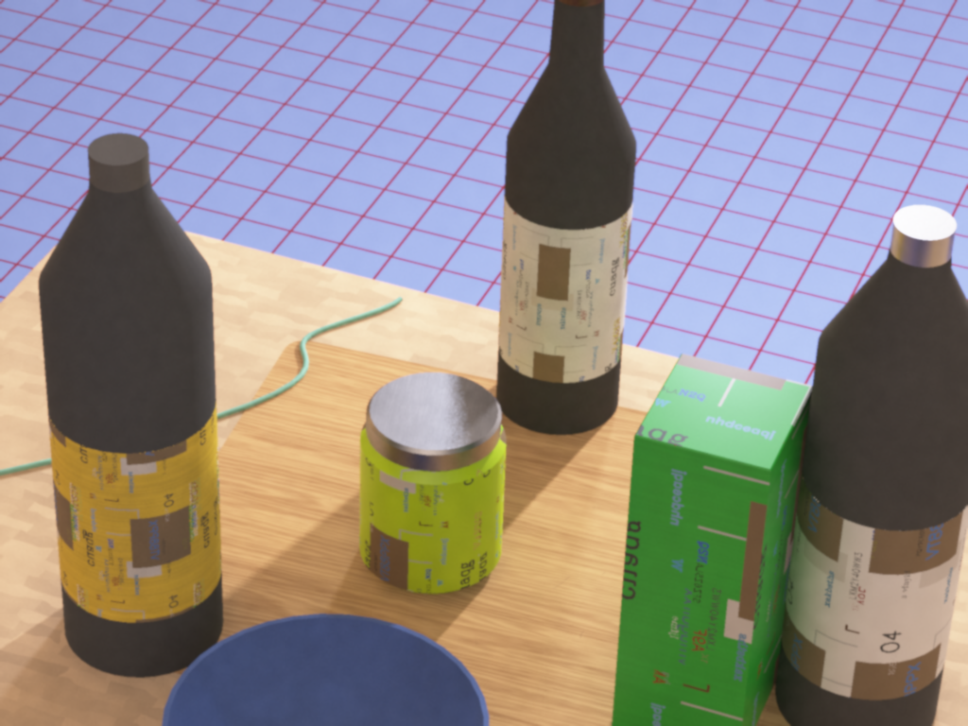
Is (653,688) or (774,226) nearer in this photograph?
(653,688)

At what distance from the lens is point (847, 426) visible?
140.1 centimetres

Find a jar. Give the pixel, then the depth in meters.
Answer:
(432,483), 1.557 meters

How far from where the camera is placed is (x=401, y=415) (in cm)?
157.3

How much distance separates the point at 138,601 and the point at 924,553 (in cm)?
41.5

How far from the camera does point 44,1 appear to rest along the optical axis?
3.49 m

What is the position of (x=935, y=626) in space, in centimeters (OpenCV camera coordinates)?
(23.4, 13.7, 147.7)

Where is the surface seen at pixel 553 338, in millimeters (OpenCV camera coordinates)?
(41, -14, 1691)

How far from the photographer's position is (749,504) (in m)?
1.40

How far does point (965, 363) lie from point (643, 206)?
178.4 centimetres

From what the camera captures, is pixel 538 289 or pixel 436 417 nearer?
pixel 436 417

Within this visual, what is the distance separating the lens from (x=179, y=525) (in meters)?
1.50

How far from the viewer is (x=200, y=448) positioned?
58.33 inches

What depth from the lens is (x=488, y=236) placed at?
122.12 inches

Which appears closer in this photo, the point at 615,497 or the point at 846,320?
the point at 846,320

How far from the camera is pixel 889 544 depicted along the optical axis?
56.30 inches

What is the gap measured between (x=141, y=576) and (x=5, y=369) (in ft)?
1.02

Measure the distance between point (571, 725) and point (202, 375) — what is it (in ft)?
0.91
